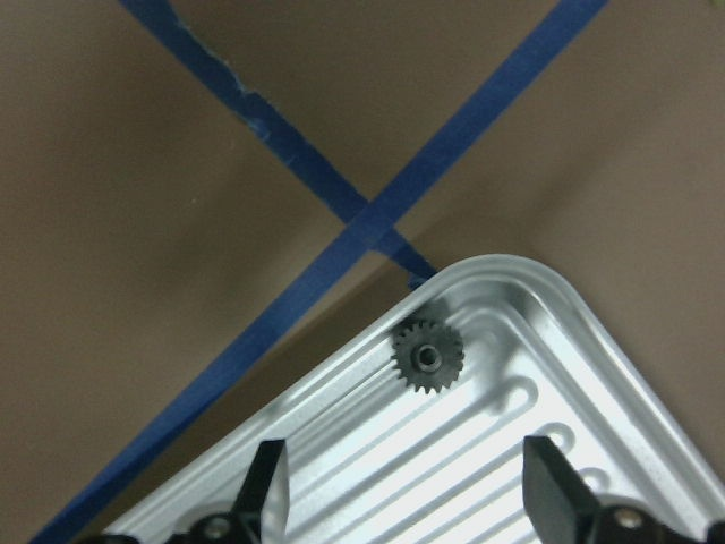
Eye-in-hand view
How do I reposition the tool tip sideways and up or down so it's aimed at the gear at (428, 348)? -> Right: 0.3 inches and up: 1.4 inches
